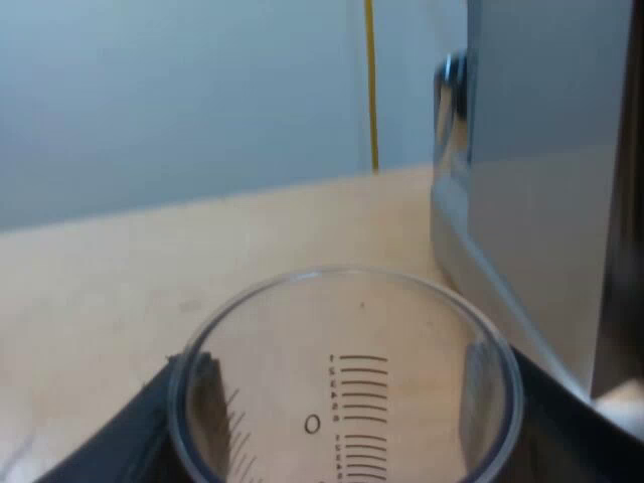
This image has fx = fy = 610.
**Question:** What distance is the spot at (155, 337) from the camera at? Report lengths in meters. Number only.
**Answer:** 0.334

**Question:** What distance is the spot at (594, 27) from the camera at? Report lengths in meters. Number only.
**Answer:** 0.166

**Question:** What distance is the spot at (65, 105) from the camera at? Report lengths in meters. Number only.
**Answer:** 0.905

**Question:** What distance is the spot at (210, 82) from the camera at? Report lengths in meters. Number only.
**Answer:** 0.912

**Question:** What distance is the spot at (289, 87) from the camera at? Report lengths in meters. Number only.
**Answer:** 0.928

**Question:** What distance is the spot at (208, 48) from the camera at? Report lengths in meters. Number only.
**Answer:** 0.890

